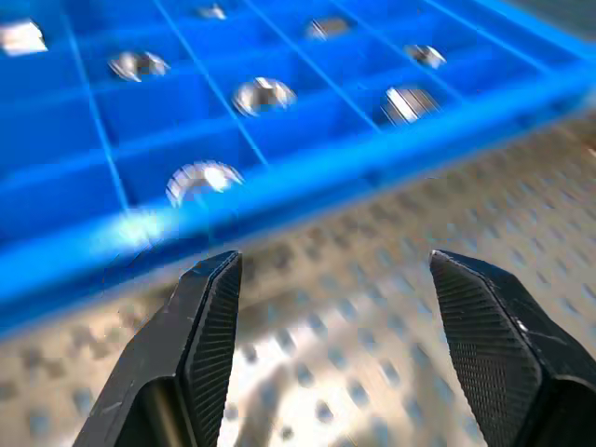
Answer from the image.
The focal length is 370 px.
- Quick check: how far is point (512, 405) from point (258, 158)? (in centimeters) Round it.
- The distance is about 12 centimeters.
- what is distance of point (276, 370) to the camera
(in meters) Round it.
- That's 0.14 meters.
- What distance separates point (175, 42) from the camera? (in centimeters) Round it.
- 21 centimeters from the camera.
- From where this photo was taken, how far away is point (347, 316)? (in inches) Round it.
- Around 6 inches.
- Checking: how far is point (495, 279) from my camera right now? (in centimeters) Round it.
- It's 8 centimeters away.
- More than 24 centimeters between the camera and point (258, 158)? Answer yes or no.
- No
